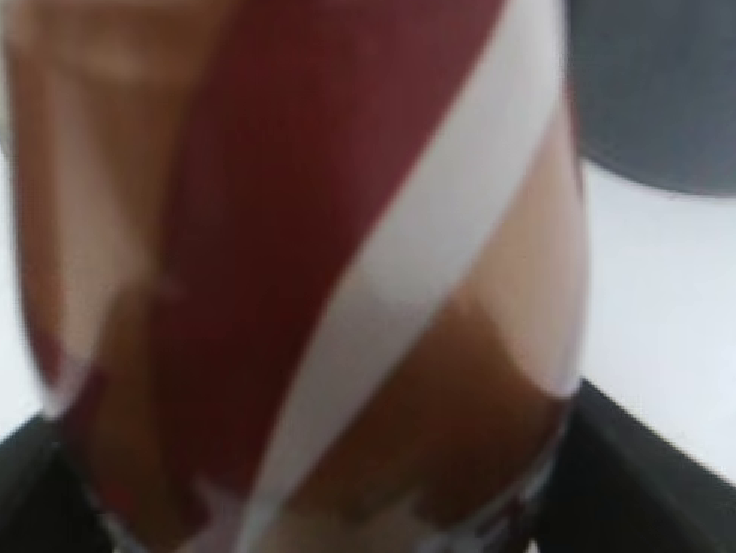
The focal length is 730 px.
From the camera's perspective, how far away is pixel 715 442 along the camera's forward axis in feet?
0.44

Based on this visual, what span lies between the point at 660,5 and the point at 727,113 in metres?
0.03

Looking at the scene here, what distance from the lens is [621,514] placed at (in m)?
0.09

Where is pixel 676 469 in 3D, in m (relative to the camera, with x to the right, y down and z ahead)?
(0.036, 0.023, 0.089)

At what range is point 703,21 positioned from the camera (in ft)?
0.49

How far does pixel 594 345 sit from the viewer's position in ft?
0.49

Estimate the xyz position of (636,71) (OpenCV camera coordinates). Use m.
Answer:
(0.058, -0.045, 0.164)

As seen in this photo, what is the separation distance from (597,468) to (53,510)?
67 mm

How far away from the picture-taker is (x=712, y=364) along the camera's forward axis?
0.15 m

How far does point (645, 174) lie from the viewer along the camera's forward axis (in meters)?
0.18

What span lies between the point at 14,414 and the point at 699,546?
12.1 cm

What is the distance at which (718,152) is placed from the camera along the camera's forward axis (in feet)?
0.55

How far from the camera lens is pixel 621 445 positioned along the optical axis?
9.3cm

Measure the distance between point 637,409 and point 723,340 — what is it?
0.03 meters

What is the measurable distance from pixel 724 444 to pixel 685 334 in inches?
0.97

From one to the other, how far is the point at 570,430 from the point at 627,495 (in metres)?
0.02

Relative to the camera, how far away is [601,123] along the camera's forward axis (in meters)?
0.18

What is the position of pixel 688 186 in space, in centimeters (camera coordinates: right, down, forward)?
(7.5, -2.1, 17.8)
